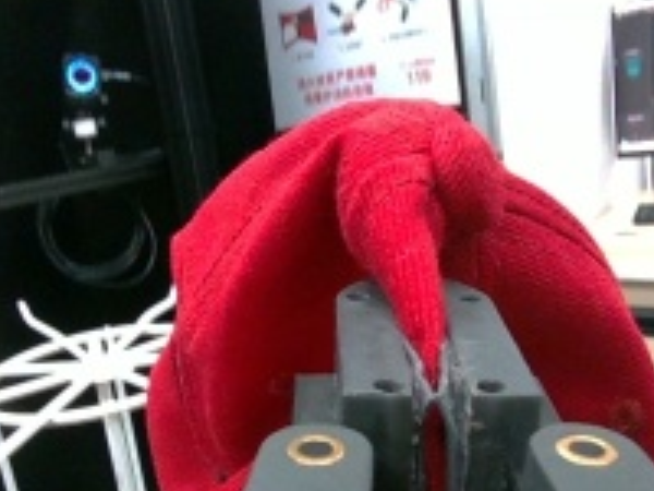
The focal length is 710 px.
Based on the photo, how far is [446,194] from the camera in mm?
125

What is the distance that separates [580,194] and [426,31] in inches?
20.89

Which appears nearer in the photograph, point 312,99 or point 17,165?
point 17,165

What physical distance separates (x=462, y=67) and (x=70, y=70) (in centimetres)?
72.8

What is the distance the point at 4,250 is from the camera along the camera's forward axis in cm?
128.3

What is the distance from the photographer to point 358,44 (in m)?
1.472

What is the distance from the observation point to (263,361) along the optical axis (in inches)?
5.84

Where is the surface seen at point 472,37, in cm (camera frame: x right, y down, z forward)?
(27.3, -38.7, 134.8)

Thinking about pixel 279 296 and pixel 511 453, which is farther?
pixel 279 296

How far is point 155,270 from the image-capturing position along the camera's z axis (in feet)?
4.955

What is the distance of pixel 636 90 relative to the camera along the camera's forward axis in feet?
5.330

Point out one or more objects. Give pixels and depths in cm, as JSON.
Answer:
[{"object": "cap", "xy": [390, 256], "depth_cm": 11.0}]

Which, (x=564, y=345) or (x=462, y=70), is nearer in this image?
(x=564, y=345)

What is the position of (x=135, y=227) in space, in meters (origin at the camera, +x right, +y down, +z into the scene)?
(-0.389, -0.035, 1.466)

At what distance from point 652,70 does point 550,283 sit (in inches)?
65.20

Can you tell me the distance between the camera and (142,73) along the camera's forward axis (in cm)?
144.0

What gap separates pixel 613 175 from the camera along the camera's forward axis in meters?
1.703

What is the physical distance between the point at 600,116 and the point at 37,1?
47.52 inches
